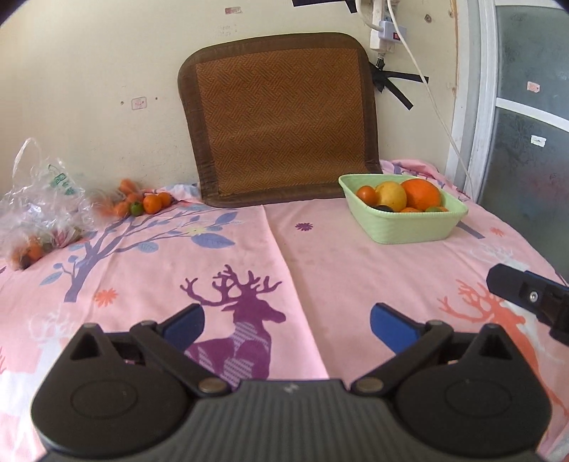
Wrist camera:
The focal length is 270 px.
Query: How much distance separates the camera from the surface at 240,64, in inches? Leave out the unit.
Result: 16.0
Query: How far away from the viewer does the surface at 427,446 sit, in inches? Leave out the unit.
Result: 1.4
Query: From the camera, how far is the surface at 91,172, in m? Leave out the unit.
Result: 0.449
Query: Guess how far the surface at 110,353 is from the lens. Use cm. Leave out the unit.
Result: 6.5
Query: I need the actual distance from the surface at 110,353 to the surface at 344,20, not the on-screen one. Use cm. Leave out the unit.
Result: 62.0
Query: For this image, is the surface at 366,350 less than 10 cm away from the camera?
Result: no
